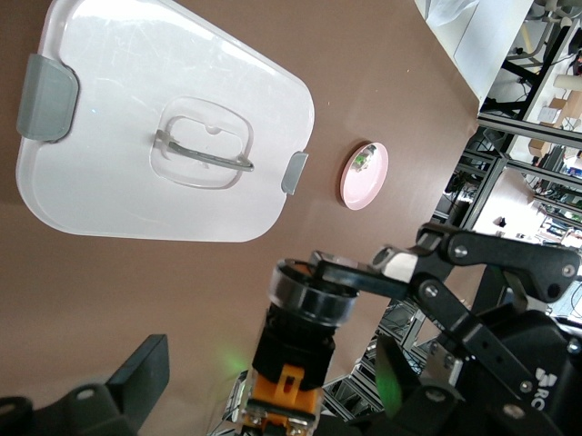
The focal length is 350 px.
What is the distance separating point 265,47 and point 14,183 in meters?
0.407

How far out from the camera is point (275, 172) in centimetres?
48.6

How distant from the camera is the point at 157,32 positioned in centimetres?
31.5

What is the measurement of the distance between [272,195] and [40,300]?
35.8 cm

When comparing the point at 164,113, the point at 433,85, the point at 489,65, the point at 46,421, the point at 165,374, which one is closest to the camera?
the point at 46,421

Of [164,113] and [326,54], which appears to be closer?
[164,113]

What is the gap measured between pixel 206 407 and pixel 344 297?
2.688 ft

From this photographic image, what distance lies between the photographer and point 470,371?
20.5cm

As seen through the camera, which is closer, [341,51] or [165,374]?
[165,374]

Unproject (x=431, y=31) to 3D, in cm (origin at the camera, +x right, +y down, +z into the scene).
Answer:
(34.5, -47.9, 87.7)

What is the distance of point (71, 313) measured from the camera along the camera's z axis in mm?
532

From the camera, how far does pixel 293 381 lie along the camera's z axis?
0.741ft

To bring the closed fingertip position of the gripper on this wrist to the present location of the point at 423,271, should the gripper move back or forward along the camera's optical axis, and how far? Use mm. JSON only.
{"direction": "forward", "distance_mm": 51}

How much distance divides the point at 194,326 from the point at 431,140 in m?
0.898

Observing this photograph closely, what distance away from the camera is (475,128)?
1343mm

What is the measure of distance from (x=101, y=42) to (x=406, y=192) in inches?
40.15

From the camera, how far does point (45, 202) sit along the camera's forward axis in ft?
1.008

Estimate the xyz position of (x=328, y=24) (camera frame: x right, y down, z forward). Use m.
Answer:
(0.064, -0.363, 0.645)

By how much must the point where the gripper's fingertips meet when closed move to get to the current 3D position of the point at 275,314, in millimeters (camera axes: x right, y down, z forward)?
(-2, -2, 66)

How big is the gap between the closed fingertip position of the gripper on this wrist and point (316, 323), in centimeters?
6.2

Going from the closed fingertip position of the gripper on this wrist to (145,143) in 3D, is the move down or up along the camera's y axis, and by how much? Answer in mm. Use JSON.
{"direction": "up", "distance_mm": 140}

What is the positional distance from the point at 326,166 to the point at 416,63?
372mm

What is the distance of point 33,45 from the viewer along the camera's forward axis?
379 mm

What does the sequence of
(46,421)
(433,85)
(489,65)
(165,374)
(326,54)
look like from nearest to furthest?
(46,421), (165,374), (326,54), (433,85), (489,65)

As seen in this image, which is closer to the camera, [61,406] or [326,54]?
[61,406]

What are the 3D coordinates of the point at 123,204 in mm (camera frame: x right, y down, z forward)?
(-174, -17, 358)

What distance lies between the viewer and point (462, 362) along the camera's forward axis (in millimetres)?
205
